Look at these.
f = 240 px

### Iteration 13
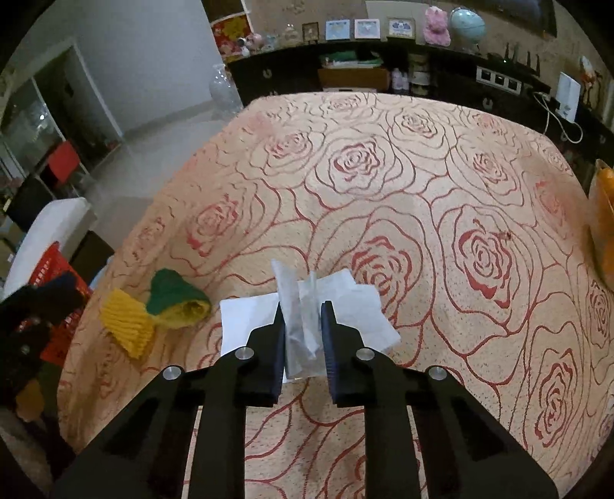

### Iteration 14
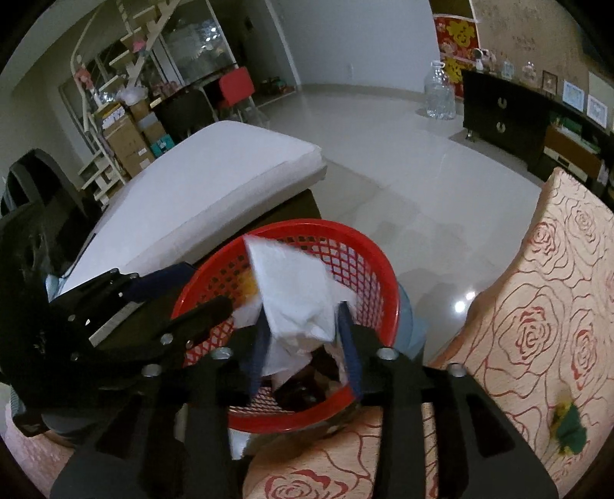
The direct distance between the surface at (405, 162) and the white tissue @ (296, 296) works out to 1.15 meters.
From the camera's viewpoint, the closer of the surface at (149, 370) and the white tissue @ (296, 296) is the surface at (149, 370).
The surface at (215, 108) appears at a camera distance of 1.91 meters.
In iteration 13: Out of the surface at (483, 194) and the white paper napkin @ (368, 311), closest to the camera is the white paper napkin @ (368, 311).
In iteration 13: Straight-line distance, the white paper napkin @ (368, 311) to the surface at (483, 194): 0.18 meters.
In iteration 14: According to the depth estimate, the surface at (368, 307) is 0.23 meters from the camera.
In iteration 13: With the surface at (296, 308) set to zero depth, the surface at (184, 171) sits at 0.19 meters.
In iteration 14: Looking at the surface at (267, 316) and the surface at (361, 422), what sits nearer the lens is the surface at (267, 316).
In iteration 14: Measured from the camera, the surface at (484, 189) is 0.78 meters away.
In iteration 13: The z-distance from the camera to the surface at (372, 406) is 0.05 meters.
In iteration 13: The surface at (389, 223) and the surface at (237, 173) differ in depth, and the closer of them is the surface at (389, 223).
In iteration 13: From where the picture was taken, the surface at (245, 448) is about 0.11 meters away.
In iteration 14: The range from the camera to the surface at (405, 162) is 1.04 meters.
